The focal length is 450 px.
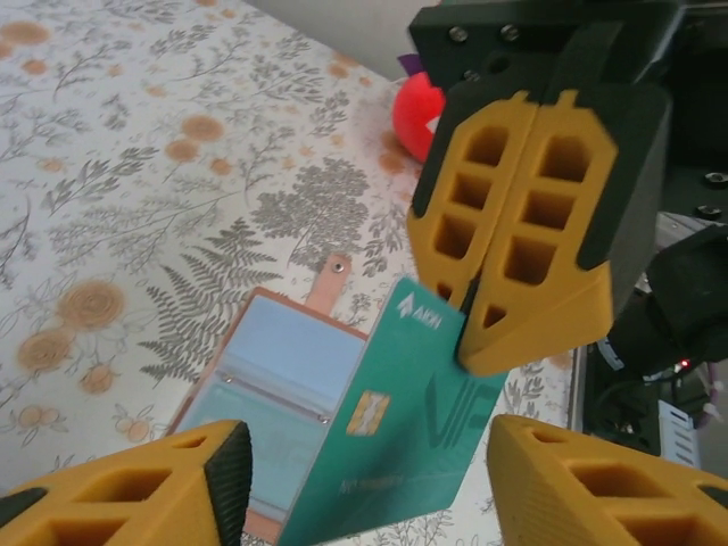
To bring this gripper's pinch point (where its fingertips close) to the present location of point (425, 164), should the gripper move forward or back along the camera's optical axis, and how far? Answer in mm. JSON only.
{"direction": "forward", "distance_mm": 27}

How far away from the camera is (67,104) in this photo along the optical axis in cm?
41.2

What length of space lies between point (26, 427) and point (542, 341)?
29.5 centimetres

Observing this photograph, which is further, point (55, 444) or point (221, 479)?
point (55, 444)

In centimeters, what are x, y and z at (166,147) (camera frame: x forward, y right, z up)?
(41.9, -18.1, 11.9)

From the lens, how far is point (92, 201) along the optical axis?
0.361 meters

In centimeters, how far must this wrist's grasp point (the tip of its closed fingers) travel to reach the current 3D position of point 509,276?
4.9

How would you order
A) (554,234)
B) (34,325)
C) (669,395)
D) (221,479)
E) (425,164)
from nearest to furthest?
(221,479), (554,234), (425,164), (34,325), (669,395)

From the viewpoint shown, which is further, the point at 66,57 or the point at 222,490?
the point at 66,57

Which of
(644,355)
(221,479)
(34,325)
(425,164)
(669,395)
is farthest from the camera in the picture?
(669,395)

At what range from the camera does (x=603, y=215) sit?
0.092m

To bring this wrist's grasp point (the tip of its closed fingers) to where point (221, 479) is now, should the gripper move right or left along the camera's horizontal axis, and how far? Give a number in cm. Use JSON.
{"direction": "left", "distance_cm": 2.6}

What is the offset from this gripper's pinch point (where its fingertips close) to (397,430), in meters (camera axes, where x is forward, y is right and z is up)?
(0.005, 0.006, 0.000)

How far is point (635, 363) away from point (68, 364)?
17.87 inches

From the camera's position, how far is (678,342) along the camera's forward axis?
1.181 feet

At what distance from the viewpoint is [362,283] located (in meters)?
0.398

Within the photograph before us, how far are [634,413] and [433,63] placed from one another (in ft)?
1.282

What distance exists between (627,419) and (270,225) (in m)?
0.360

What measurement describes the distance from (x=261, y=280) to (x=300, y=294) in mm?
34

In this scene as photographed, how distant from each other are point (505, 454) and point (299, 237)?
340 mm

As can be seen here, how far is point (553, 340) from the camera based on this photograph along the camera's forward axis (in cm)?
10.6

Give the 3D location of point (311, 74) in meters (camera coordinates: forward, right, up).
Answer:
(0.563, -0.061, 0.251)

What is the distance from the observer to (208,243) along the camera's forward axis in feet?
1.221

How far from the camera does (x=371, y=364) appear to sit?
83mm

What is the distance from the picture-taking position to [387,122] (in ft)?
1.814

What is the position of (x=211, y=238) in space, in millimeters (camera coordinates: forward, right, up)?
(376, -125, 29)
